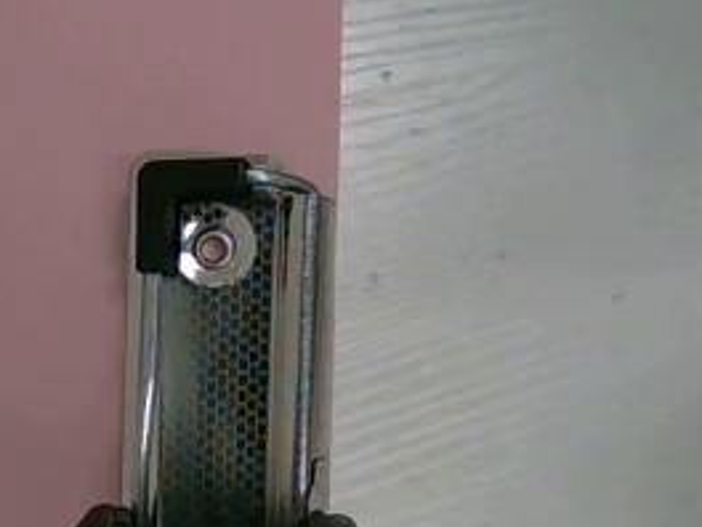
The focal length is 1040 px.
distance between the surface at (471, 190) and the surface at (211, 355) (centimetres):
13.7
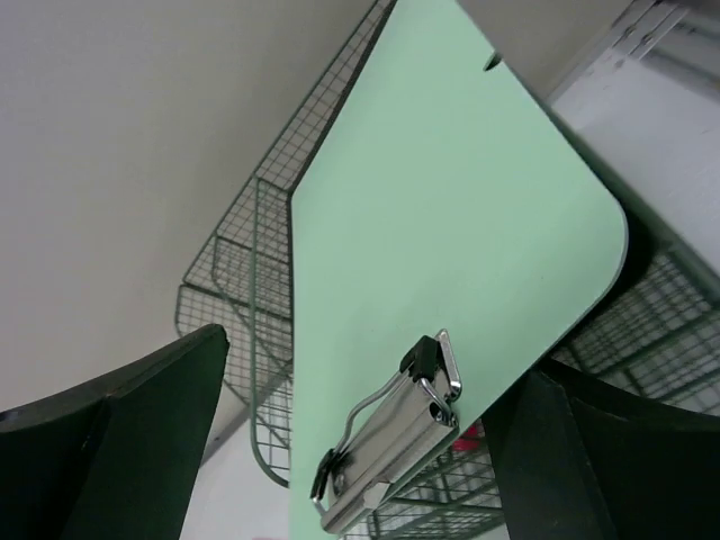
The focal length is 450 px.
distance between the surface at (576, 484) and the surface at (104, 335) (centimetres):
73.5
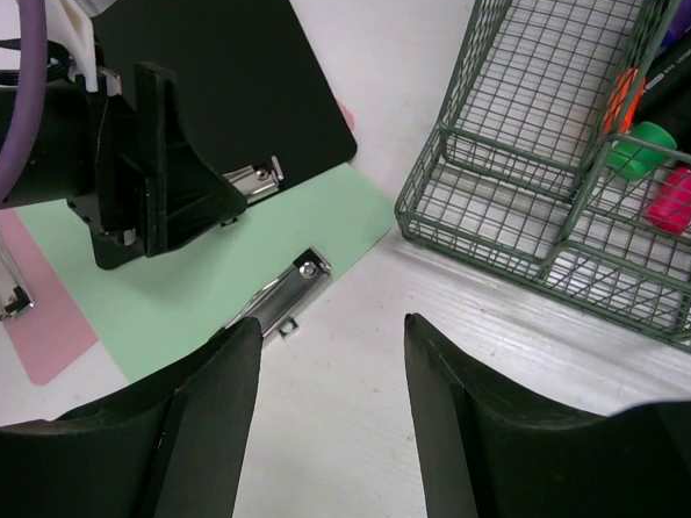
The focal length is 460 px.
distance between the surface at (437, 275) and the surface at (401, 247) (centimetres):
3.1
